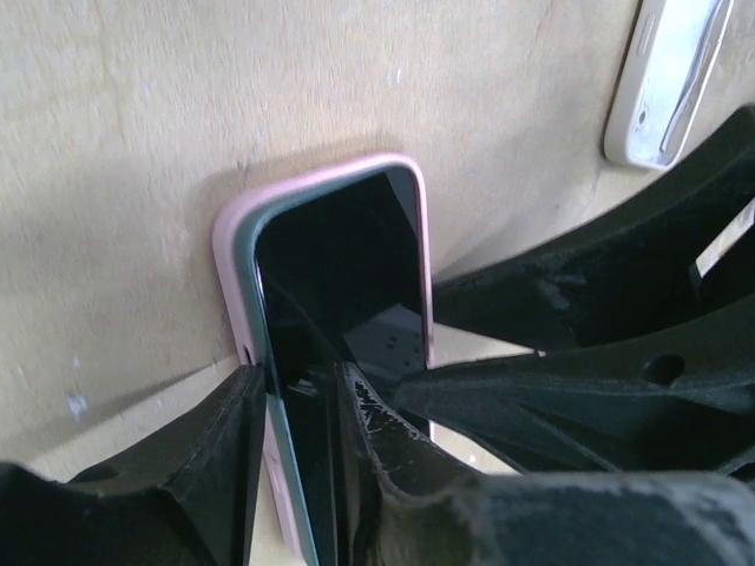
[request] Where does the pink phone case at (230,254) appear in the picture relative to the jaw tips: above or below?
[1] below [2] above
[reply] [2] above
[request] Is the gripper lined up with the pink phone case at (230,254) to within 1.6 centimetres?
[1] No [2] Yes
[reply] [1] No
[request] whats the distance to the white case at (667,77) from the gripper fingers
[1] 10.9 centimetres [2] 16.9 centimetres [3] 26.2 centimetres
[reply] [3] 26.2 centimetres
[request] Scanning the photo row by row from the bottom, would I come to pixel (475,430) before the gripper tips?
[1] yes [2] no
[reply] [1] yes
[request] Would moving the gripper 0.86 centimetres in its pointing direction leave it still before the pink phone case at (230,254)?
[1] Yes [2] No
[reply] [1] Yes
